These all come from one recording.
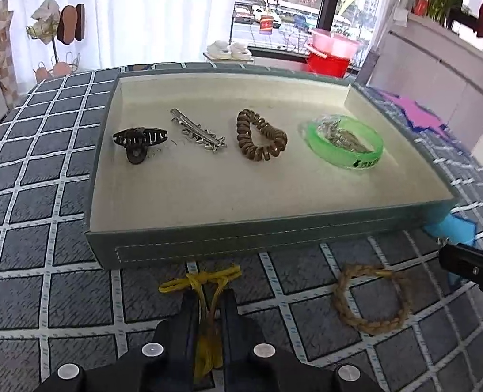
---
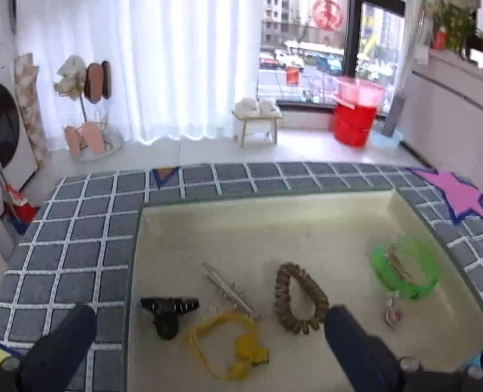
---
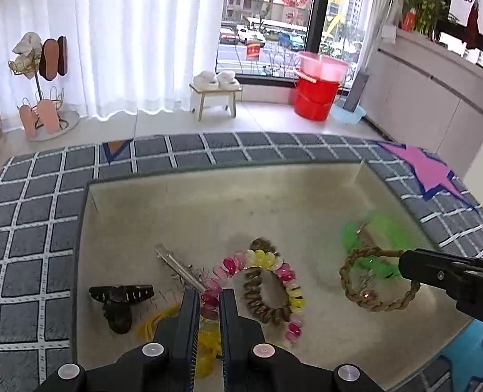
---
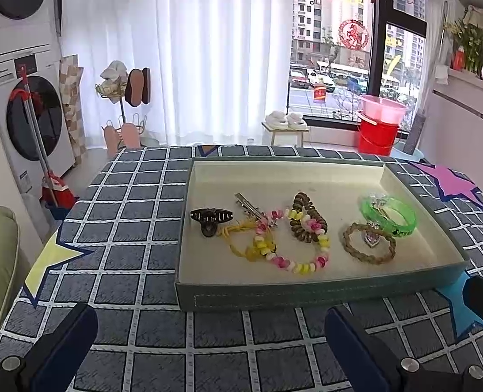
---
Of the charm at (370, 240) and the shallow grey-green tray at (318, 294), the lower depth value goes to the shallow grey-green tray.
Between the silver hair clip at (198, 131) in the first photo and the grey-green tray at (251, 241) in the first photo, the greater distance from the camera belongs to the silver hair clip.
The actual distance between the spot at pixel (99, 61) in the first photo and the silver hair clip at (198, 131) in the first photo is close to 1733 mm.
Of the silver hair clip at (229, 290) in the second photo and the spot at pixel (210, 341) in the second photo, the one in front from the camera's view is the spot at pixel (210, 341) in the second photo.
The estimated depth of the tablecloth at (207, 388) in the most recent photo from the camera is 143 mm.
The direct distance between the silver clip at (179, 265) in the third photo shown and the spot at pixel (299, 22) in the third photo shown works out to 2087 mm.
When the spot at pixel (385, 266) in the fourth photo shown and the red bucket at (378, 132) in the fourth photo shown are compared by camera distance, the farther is the red bucket at (378, 132) in the fourth photo shown.
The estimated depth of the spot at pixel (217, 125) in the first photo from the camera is 245 mm.
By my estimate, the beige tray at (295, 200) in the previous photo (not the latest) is 267 mm from the camera.
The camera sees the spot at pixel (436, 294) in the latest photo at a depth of 211 mm.
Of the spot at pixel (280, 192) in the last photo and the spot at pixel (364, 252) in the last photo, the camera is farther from the spot at pixel (280, 192) in the last photo.
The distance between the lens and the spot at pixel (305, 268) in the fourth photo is 227 mm.
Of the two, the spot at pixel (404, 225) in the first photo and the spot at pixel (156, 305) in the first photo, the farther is the spot at pixel (404, 225) in the first photo.
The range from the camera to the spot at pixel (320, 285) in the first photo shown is 150 mm.
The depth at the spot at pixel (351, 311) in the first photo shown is 138 mm.
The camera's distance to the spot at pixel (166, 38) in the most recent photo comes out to 1529 mm.
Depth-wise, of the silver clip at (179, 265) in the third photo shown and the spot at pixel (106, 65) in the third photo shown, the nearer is the silver clip at (179, 265) in the third photo shown.
